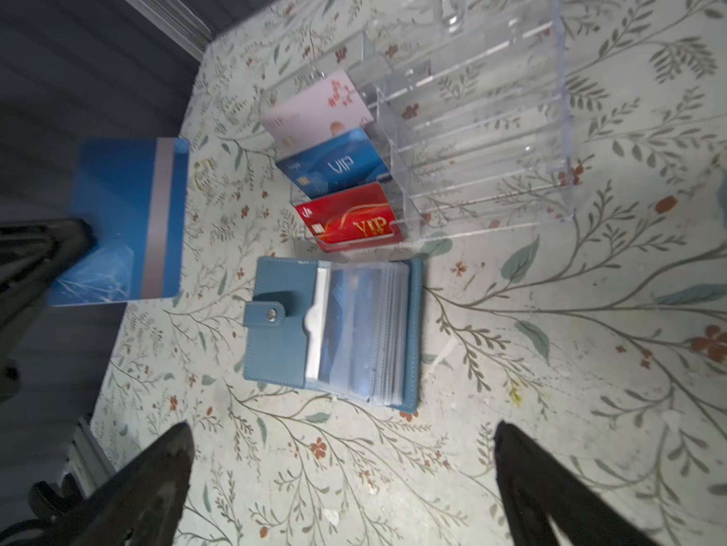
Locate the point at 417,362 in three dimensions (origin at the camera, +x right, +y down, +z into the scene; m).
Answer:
(0.037, 0.059, 0.220)

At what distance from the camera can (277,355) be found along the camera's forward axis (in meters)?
0.26

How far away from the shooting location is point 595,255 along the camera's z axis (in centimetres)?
18.6

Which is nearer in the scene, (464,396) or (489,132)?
(464,396)

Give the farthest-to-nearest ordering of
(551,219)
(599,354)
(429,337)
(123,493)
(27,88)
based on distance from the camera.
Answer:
(27,88)
(429,337)
(551,219)
(599,354)
(123,493)

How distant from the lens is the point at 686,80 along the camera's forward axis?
0.596 feet

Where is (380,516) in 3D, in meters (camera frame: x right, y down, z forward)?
(0.012, 0.160, 0.219)

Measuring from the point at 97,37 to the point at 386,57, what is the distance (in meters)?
0.54

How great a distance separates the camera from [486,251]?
220 mm

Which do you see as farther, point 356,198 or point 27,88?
point 27,88

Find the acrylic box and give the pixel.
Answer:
(491, 118)

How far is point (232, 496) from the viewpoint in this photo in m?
0.30

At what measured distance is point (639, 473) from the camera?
0.16 m

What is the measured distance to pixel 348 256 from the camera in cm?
28.6

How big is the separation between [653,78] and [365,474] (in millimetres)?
304

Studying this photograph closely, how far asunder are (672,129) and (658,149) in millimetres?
11

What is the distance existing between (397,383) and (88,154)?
0.22 m

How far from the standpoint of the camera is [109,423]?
1.545 ft

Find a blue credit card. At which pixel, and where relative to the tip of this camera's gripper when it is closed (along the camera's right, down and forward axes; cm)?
[127, 222], offset (-10.9, -7.2, 4.8)
